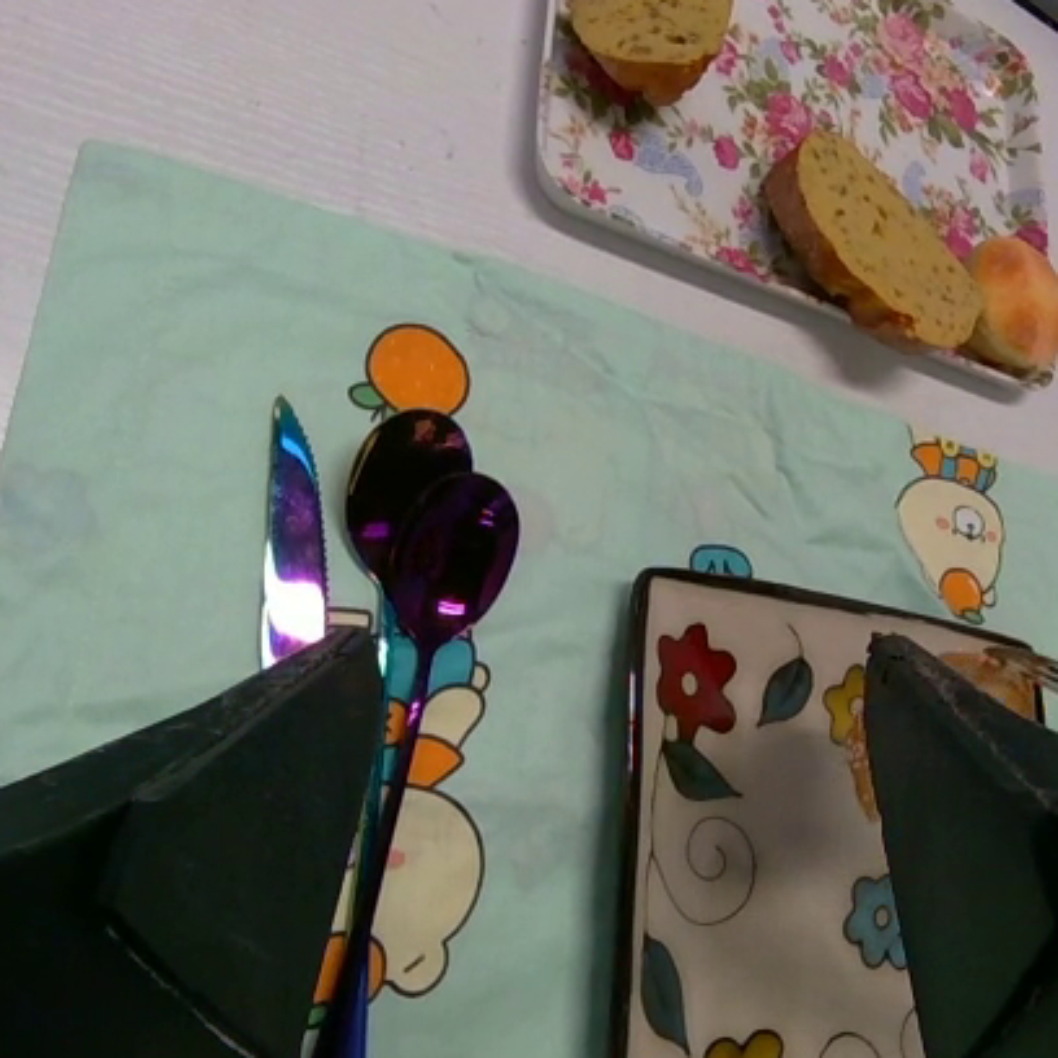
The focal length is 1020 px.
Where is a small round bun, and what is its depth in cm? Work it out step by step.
Pixel: (1015, 299)
Edges: (1019, 239), (1019, 374)
Size in the image = 374 − 239 = 135 px
True size ≈ 6.4 cm
Distance from the camera = focal length × true size ÷ size in the image = 1020 × 6.4 ÷ 135 = 48.4 cm
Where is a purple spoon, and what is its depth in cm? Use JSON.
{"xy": [436, 548], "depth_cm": 30.9}
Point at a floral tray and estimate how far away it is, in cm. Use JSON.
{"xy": [846, 37], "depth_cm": 50.5}
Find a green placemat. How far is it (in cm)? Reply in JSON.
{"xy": [182, 348], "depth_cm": 30.1}
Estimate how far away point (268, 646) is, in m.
0.29
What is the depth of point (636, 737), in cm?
33.6
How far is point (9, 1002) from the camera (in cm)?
6.5
